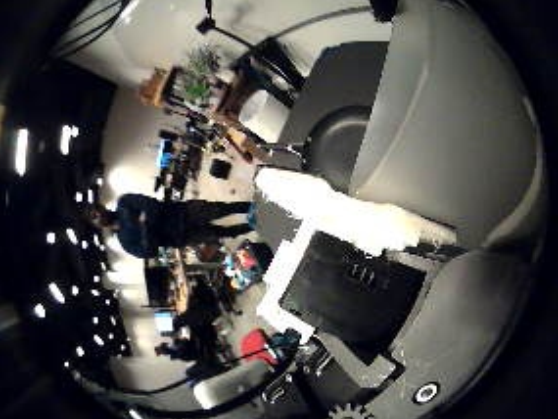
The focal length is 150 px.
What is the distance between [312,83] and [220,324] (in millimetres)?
3742

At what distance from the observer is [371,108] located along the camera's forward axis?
11.08 inches

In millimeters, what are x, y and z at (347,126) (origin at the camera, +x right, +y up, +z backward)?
(197, 234, -362)

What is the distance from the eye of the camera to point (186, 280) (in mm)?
1581

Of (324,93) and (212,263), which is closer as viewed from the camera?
(324,93)

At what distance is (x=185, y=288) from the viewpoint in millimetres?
1570

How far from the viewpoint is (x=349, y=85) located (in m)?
0.361

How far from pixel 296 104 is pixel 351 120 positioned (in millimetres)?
275

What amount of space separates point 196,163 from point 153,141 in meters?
2.487

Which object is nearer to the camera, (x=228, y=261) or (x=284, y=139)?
(x=284, y=139)

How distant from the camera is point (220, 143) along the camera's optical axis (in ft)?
9.265

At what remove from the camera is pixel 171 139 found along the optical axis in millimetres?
4233

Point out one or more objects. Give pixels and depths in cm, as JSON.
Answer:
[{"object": "shelf", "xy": [161, 87], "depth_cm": 108.0}]

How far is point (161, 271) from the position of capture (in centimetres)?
175.2

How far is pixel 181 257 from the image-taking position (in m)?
1.765

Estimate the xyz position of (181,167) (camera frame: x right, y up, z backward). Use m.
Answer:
(-3.141, 1.299, -4.097)

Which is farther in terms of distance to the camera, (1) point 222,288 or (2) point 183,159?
(2) point 183,159

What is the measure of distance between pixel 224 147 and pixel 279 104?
2.357 metres
